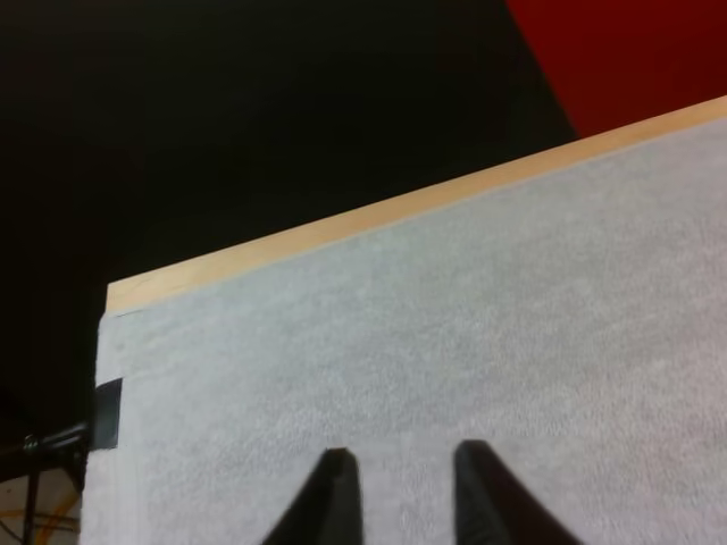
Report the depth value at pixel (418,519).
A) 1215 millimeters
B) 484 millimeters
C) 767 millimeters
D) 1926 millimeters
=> B)
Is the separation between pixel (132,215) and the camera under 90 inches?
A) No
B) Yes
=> B)
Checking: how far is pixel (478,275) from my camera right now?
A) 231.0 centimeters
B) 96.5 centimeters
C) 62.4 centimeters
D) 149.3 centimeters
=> C)
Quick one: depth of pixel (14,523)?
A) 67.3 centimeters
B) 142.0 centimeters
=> B)
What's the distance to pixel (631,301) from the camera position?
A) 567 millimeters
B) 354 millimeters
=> A)
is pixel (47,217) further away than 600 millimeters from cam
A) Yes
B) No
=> A)
